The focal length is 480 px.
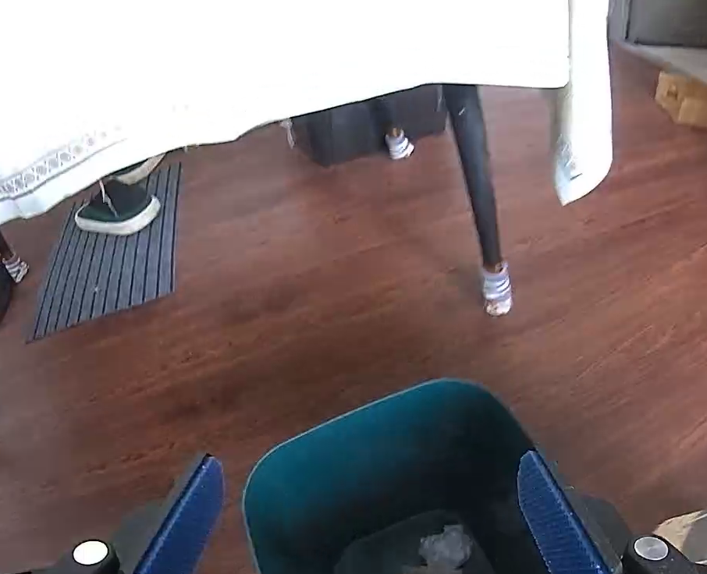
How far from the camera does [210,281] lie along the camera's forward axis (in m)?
0.93

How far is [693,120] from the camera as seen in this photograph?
1.17 metres

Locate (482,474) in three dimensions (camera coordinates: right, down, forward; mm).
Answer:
(128, 185, 438)

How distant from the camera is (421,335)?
768mm

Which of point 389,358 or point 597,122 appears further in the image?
point 389,358

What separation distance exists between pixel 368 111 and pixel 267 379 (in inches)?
26.60

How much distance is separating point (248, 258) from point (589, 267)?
0.67 metres

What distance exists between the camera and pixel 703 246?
0.82 metres

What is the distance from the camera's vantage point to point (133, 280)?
969 mm

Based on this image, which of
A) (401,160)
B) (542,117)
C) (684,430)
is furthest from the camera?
(542,117)

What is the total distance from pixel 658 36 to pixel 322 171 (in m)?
1.90

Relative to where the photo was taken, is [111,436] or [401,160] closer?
[111,436]

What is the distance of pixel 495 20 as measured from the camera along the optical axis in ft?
1.21

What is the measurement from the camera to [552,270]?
82.8 cm

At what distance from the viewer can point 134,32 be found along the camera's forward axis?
315 millimetres

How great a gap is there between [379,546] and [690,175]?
3.783 feet

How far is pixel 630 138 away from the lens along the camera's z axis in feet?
3.74

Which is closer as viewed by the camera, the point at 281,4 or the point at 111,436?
the point at 281,4

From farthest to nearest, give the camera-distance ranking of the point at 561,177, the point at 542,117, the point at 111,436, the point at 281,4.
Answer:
1. the point at 542,117
2. the point at 111,436
3. the point at 561,177
4. the point at 281,4

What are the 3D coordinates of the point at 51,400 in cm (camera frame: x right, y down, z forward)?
(-58.5, 20.5, 77.2)

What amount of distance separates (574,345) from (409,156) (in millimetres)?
645

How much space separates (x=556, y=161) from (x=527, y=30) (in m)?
0.17

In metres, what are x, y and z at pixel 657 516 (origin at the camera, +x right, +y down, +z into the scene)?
(0.408, 0.301, 0.493)
